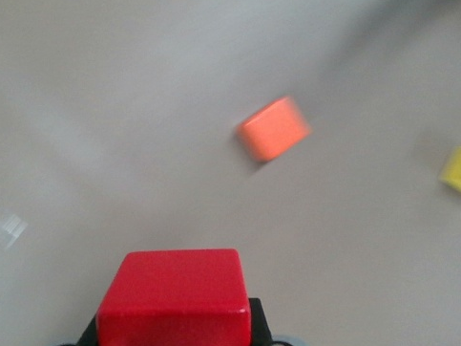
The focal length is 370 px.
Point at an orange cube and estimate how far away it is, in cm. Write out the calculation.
Position in the image: (277, 125)
Endpoints: (260, 110), (287, 149)
Apparent span = sqrt((287 - 260)^2 + (149 - 110)^2) = 47 px
Real span ≈ 5.1 cm
Distance = focal length * real span / apparent span = 370 * 5.1 / 47 = 40.1 cm
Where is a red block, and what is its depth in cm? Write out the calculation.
Position in the image: (174, 316)
Endpoints: (97, 325), (250, 325)
Apparent span = 250 - 97 = 153 px
Real span ≈ 4.9 cm
Distance = focal length * real span / apparent span = 370 * 4.9 / 153 = 11.8 cm
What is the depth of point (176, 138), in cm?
42.7
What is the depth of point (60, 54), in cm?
40.2
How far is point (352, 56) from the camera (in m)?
0.458
